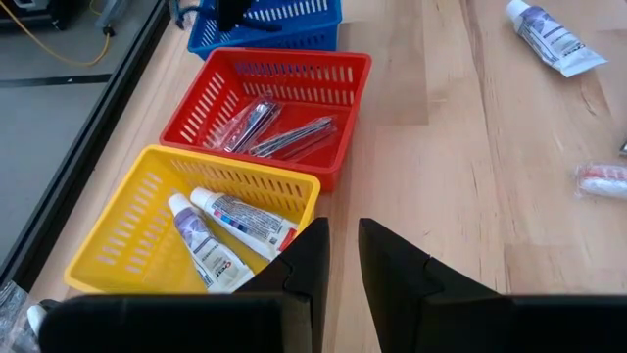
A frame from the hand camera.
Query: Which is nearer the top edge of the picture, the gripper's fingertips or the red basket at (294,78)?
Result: The red basket at (294,78)
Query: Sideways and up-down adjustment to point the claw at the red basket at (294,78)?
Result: Left by 31 mm / up by 42 mm
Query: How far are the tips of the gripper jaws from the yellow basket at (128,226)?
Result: ~208 mm
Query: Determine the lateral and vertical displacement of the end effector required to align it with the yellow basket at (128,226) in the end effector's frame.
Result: Left by 157 mm / down by 64 mm
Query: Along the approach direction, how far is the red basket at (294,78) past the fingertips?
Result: ~211 mm
